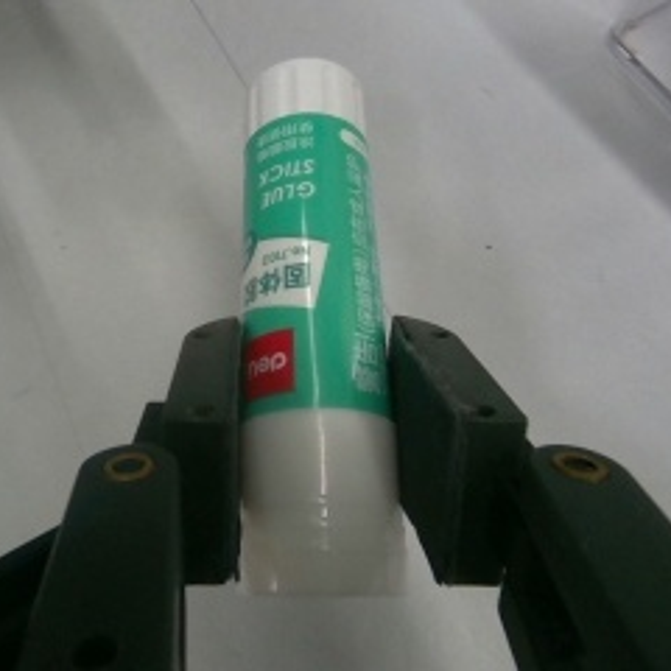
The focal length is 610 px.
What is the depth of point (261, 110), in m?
0.100
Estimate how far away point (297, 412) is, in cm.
8.2
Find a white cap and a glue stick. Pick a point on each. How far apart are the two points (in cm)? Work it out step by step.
White cap: at (306, 85), depth ≈ 9.8 cm
Glue stick: at (322, 518), depth ≈ 7.8 cm
Offset in the image plane ≈ 6.4 cm
Depth offset = 9.8 - 7.8 = 2.0 cm
Straight-line distance = √(offset in the image plane² + depth offset²) = √(6.4² + 2.0²) = 6.7 cm
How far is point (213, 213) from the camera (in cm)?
18.6
